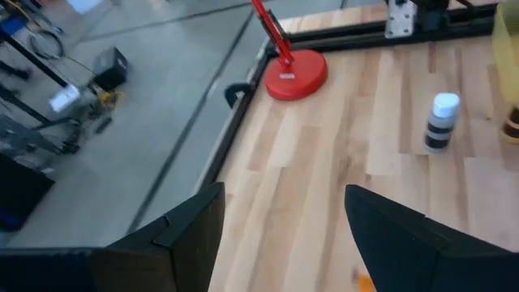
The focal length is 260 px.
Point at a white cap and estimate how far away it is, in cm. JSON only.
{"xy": [446, 105], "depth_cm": 33.2}
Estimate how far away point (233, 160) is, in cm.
53.8
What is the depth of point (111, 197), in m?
1.901
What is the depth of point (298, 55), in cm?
61.8
